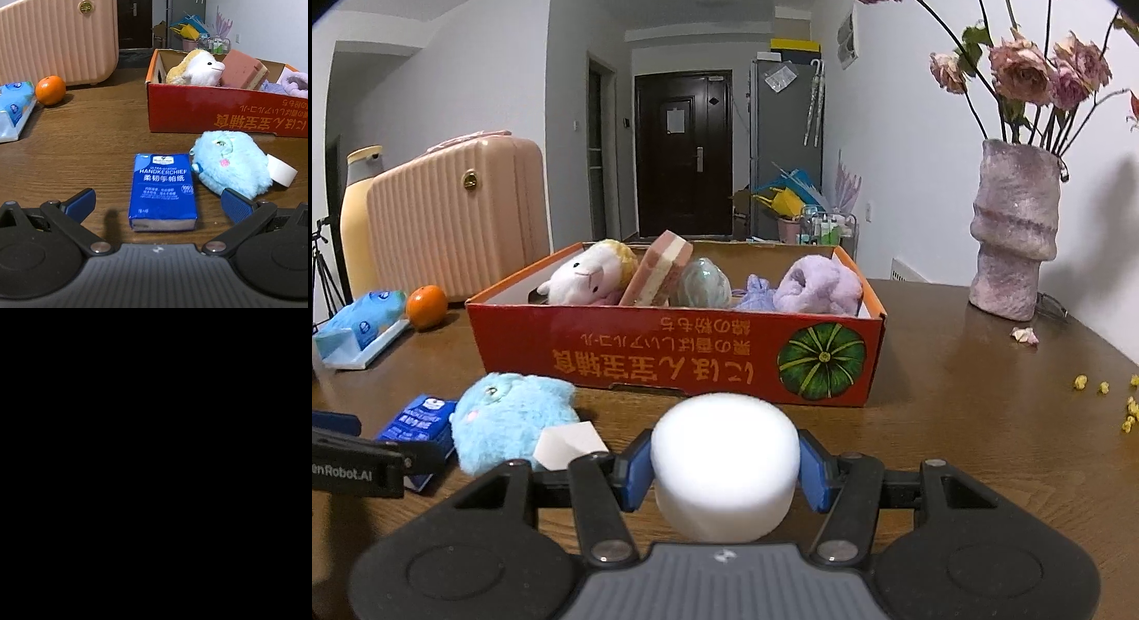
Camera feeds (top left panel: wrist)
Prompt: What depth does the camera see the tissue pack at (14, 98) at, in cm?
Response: 25.6

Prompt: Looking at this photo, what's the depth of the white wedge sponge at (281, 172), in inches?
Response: 6.7

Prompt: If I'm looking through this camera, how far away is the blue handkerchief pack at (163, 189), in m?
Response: 0.159

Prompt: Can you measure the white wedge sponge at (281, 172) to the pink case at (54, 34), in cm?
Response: 44.1

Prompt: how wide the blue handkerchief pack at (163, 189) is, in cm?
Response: 5.2

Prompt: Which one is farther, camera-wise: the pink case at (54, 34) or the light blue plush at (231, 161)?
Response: pink case

